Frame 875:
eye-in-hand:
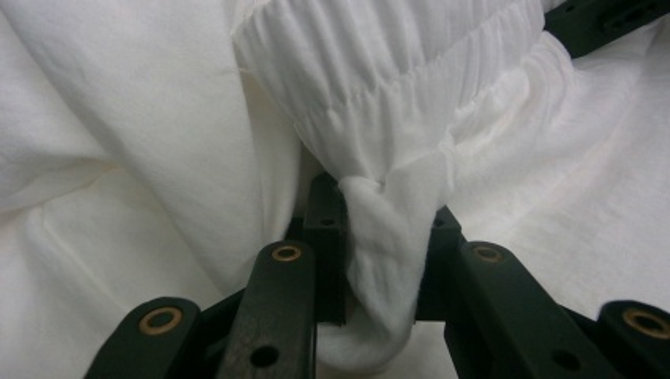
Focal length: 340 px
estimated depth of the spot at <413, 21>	82mm.
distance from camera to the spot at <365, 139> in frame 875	86mm.
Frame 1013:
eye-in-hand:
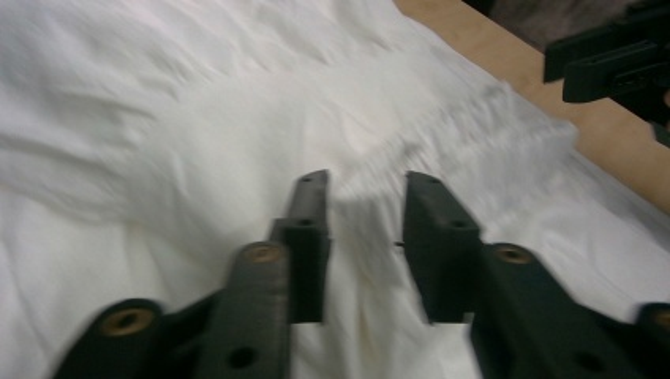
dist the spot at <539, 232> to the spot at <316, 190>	212mm.
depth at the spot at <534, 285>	60mm.
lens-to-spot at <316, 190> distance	97mm.
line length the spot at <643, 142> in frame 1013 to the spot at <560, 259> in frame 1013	258mm.
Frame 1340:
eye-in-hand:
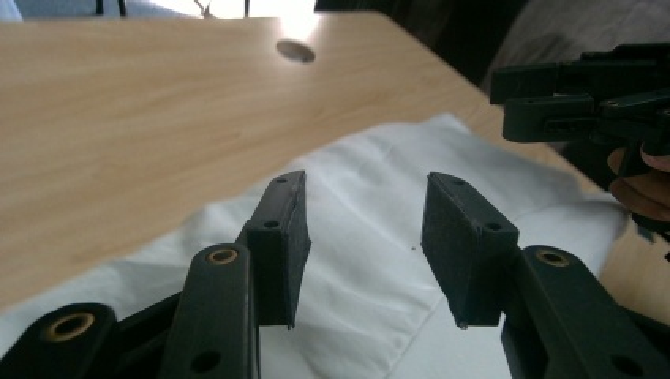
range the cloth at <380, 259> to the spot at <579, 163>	1193mm.
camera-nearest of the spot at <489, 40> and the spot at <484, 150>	The spot at <484, 150>.
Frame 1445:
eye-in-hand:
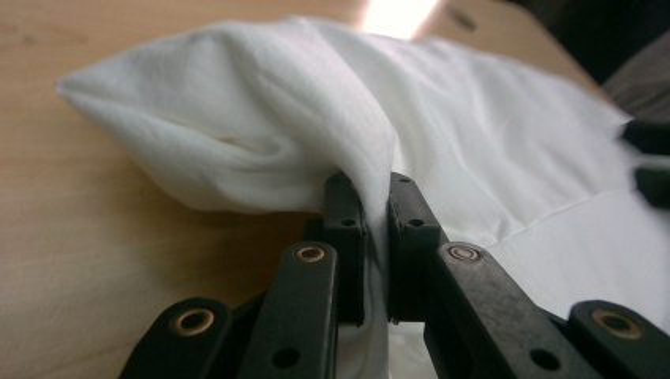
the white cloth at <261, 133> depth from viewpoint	107mm.
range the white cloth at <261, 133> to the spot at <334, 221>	42mm.
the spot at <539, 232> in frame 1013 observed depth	243mm.
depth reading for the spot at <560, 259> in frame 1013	234mm.
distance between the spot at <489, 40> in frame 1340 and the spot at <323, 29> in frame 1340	1047mm.
